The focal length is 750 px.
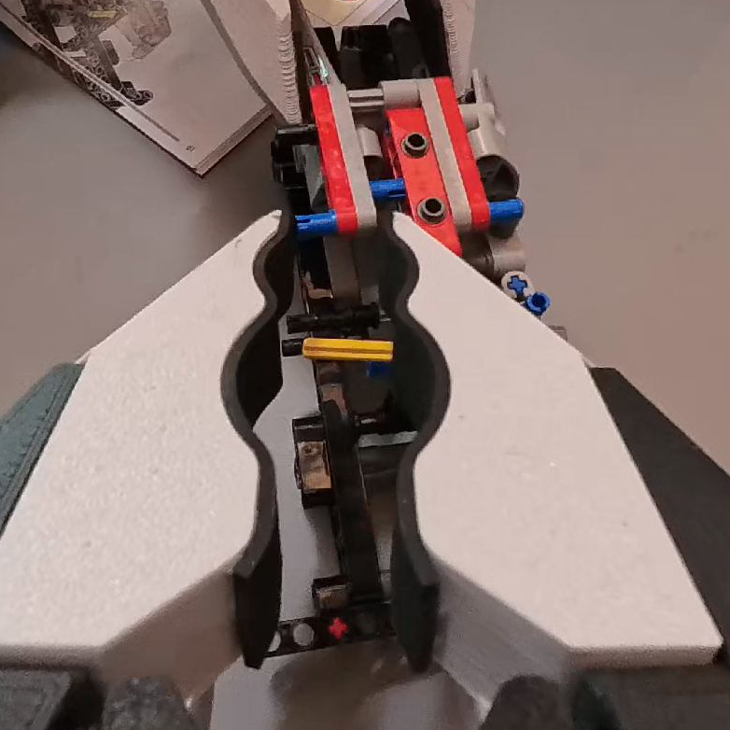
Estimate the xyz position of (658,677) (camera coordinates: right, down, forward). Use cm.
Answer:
(2.4, 2.5, 6.6)

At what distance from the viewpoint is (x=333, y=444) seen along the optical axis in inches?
6.73

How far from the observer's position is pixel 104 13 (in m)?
0.296

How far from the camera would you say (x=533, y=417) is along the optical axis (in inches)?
3.48

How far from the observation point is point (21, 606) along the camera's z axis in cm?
6.8

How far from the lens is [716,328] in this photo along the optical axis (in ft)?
0.786

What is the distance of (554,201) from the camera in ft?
0.846

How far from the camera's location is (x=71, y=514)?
0.076 meters

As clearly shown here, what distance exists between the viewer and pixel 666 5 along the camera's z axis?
288mm

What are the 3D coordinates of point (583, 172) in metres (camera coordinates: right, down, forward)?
(0.077, -0.070, 0.262)

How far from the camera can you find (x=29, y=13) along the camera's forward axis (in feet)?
0.970
